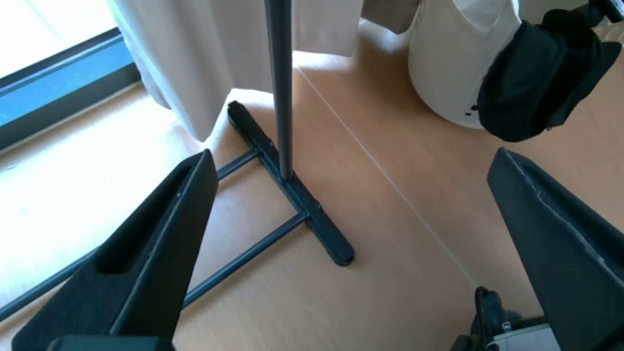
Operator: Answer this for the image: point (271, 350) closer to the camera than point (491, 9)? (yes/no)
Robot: No.
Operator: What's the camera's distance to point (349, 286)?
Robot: It's roughly 69.6 cm from the lens.
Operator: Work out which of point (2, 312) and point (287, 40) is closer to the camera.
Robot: Point (287, 40) is nearer.
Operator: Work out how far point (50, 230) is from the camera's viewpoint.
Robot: I'd estimate 70.7 cm.
